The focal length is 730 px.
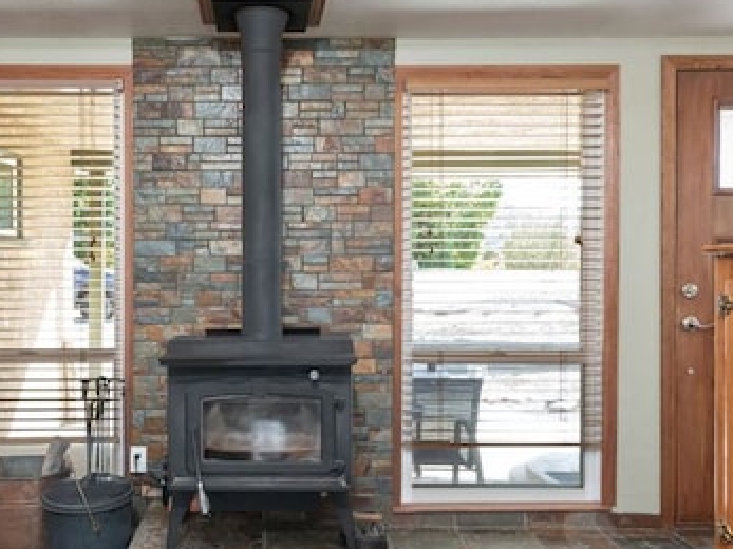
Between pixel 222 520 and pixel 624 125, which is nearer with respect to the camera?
pixel 222 520

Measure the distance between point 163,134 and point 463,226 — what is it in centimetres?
140

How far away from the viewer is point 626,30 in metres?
3.36

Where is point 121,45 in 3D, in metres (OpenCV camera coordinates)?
(-1.08, -1.01, 3.11)

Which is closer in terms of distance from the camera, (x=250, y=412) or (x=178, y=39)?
(x=250, y=412)

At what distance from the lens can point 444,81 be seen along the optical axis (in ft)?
11.0

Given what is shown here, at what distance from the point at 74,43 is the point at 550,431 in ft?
9.02

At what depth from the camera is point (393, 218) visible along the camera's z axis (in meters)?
3.31

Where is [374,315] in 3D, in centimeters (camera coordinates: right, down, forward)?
(3, 18, 330)

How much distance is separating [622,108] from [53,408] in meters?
2.87

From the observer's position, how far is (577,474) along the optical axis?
354cm

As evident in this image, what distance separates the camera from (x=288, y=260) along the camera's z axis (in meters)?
3.24

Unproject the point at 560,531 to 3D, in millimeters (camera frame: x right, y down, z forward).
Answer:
(847, 1151, 3444)

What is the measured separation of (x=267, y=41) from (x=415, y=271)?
4.05ft

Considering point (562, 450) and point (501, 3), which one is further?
point (562, 450)

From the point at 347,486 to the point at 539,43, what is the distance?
2.12 m

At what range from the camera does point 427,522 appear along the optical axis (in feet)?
11.1

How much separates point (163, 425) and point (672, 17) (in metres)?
2.72

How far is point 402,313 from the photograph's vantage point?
3335 mm

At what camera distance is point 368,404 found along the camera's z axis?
329 centimetres

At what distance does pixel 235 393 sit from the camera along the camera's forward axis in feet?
8.39
